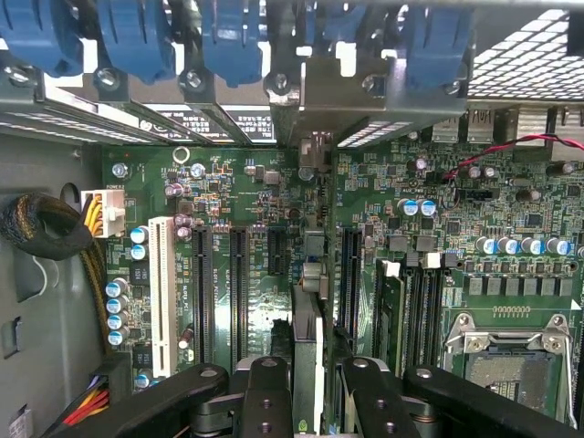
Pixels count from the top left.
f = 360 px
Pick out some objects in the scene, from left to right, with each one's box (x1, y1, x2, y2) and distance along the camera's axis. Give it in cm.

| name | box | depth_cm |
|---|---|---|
| blue plastic latch | [0, 0, 83, 78] | 7.0 |
| black braided cable | [0, 193, 110, 352] | 13.9 |
| red wire | [64, 391, 109, 425] | 18.0 |
| white power connector | [81, 189, 125, 238] | 17.7 |
| blue plastic latch | [97, 0, 175, 85] | 6.9 |
| green circuit board | [103, 141, 584, 420] | 19.8 |
| blue plastic latch | [199, 0, 263, 88] | 7.0 |
| blue plastic latch | [323, 2, 367, 43] | 7.6 |
| blue plastic latch | [402, 6, 473, 89] | 7.0 |
| red wire | [444, 134, 584, 179] | 17.6 |

